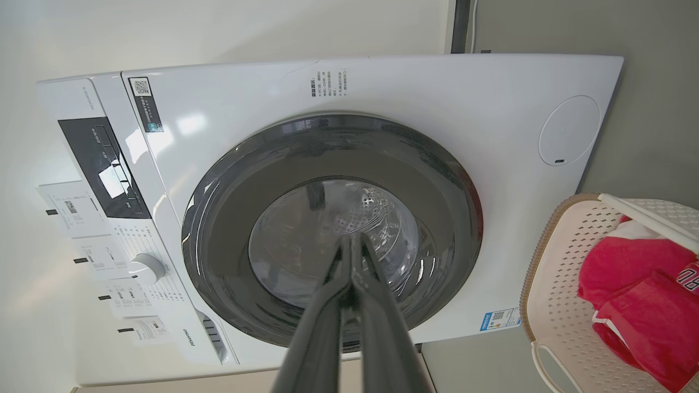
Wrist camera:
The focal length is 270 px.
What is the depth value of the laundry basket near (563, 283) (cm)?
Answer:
roughly 47.9 centimetres
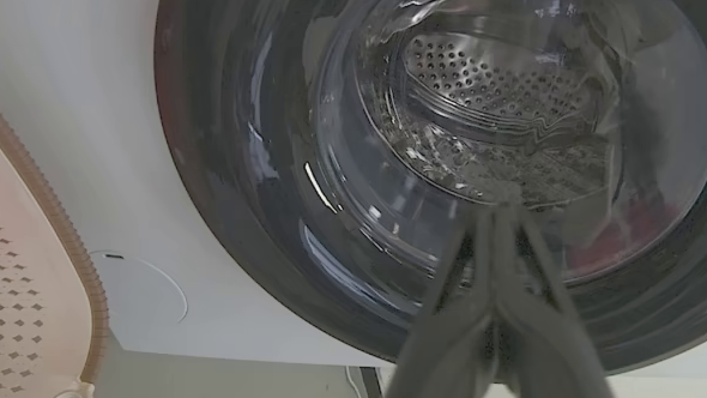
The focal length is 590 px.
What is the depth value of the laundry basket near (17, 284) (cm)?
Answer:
roughly 57.0 centimetres
